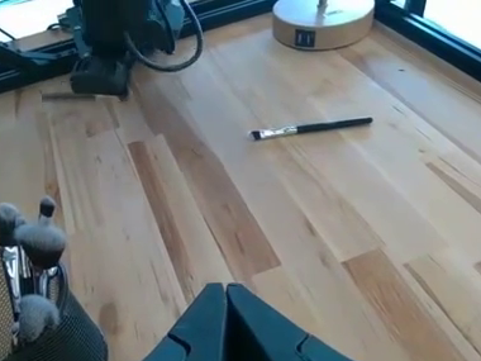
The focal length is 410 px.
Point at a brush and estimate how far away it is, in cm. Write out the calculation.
Location: (38, 322)
Edge pixels: (37, 339), (41, 296)
Span in the image = sqrt((41 - 37)^2 + (339 - 296)^2) = 43 px
Actual span: about 2.2 cm
Distance from the camera = focal length * actual span / span in the image = 410 * 2.2 / 43 = 21.0 cm
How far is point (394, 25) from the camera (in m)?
0.572
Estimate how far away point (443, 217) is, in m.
0.357
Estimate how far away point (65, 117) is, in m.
0.551
